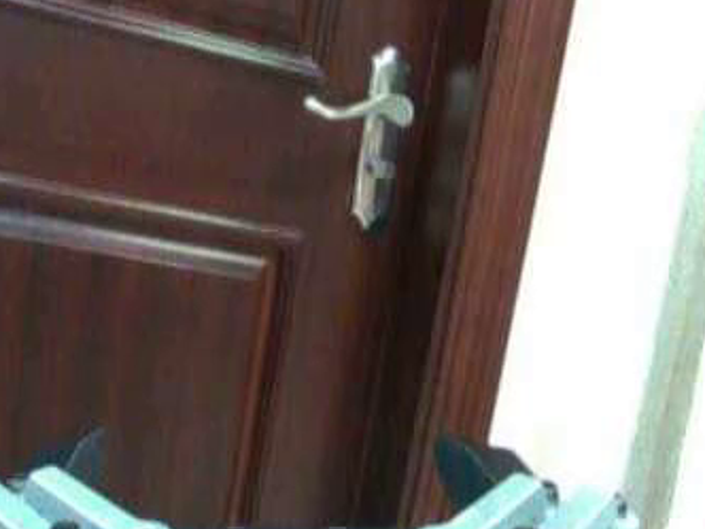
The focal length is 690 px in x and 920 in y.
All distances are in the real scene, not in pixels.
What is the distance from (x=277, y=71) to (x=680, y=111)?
0.43 m

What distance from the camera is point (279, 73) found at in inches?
28.78

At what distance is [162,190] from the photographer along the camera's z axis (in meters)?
0.71

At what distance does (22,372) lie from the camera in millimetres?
691

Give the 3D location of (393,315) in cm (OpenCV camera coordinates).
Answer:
(4.2, 4.2, 81.0)

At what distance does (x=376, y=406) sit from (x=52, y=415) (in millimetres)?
365

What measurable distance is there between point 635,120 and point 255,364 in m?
0.45

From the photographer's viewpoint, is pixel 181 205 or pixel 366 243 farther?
pixel 366 243

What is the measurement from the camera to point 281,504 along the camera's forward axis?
2.724 feet

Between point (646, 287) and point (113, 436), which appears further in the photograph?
point (646, 287)

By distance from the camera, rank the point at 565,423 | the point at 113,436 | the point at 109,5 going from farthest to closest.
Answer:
the point at 565,423 > the point at 113,436 > the point at 109,5

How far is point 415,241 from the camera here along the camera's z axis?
78.9 centimetres

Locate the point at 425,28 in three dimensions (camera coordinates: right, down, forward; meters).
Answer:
(0.077, -0.195, 0.779)

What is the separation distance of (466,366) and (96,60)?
0.44 meters

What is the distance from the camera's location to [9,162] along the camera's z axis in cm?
64.7

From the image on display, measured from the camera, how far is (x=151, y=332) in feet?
2.41

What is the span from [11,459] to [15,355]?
0.09 m

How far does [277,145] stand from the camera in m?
0.74

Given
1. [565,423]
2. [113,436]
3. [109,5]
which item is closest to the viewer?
[109,5]

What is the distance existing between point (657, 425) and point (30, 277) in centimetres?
71.3

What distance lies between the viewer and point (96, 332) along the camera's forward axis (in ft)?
2.33

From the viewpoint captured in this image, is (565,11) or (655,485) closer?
(565,11)

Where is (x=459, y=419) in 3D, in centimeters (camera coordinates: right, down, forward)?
(10.5, 11.8, 74.6)
